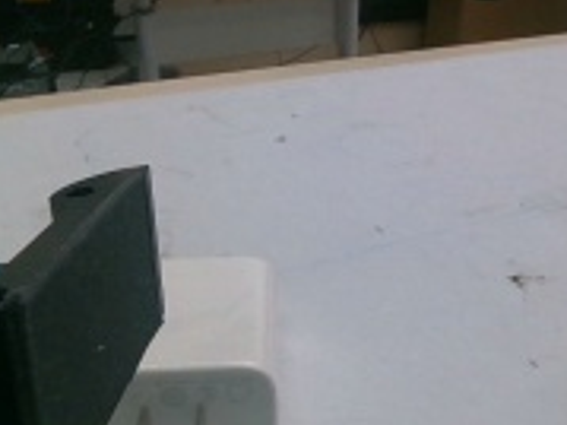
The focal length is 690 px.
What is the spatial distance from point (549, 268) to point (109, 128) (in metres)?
0.235

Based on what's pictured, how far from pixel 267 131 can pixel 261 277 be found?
0.183 m

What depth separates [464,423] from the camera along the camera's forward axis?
17.8 cm

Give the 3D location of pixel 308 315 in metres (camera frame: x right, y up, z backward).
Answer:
(0.009, -0.033, -0.222)

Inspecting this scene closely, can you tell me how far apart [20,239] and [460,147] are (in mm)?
204

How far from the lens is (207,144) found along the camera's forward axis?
35.0cm

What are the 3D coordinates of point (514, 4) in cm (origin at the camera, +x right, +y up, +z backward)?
(89.5, 80.4, -256.4)

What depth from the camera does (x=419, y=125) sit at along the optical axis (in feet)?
1.199

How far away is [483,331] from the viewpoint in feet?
0.690

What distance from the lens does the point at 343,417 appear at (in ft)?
0.595

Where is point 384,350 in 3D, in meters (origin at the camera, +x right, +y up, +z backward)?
(0.031, -0.041, -0.204)

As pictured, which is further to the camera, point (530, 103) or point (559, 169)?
point (530, 103)

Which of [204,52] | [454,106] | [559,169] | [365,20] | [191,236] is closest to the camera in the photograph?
[191,236]

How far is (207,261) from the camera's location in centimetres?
19.8

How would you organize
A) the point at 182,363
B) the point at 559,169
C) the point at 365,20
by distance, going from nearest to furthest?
the point at 182,363 < the point at 559,169 < the point at 365,20

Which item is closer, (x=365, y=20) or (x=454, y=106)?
(x=454, y=106)

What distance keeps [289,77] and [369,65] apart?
61 mm

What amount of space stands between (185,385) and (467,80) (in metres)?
0.334

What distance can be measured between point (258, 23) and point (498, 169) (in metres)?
1.667

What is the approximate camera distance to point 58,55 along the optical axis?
2689 mm

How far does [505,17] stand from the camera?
2.577 metres

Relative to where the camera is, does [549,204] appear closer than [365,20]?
Yes

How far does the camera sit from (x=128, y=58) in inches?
108.44
